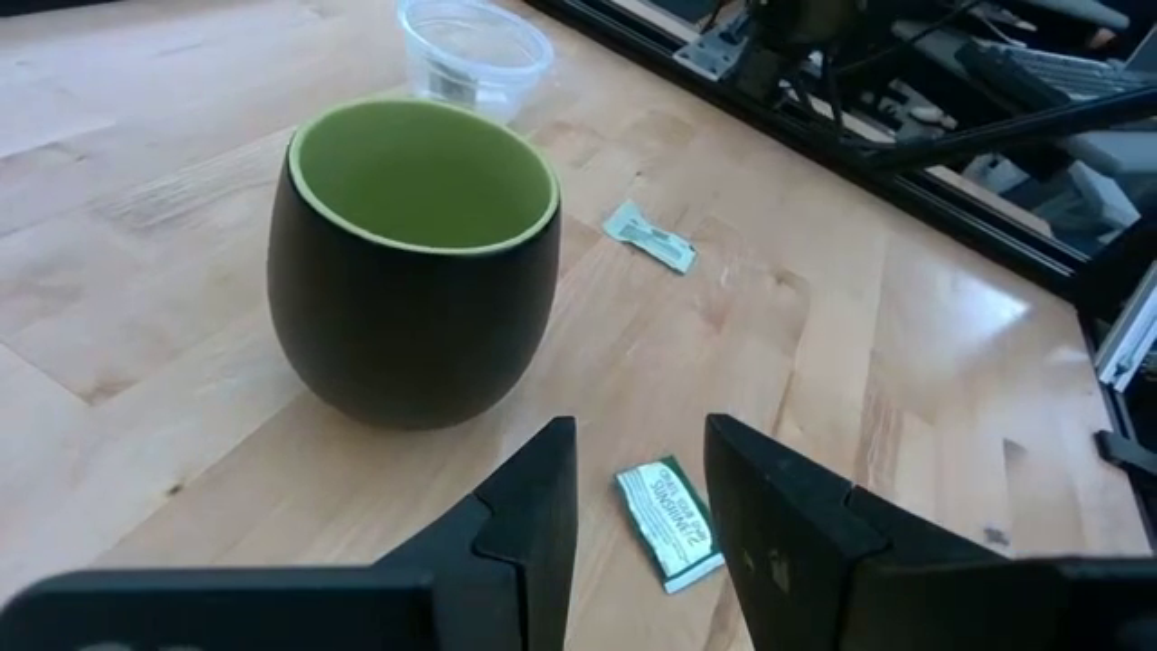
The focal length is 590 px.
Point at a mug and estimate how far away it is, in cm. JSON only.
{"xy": [420, 254], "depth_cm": 16.4}
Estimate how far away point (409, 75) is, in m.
0.428
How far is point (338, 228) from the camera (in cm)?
16.2
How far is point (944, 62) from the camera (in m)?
0.727
